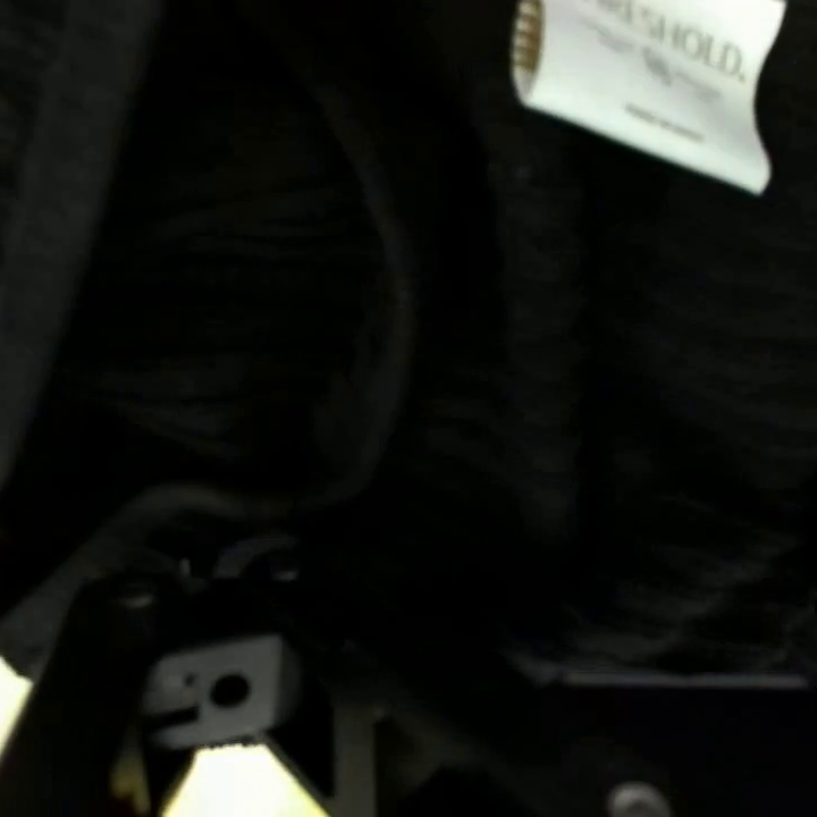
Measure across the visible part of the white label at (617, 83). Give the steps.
True span ≈ 3.6 cm
Opposite edges: (511, 73), (755, 96)
Span in the image = √((755 − 511)² + (96 − 73)²) = 245 px
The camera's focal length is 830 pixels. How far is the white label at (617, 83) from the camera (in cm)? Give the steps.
Distance = focal length × true span / span in the image = 830 × 3.6 / 245 = 12.2 cm
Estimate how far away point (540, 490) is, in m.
0.14
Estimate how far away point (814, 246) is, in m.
0.13
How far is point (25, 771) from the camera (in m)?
0.08
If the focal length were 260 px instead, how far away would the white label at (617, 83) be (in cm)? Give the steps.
Distance = focal length × true span / span in the image = 260 × 3.6 / 245 = 3.8 cm
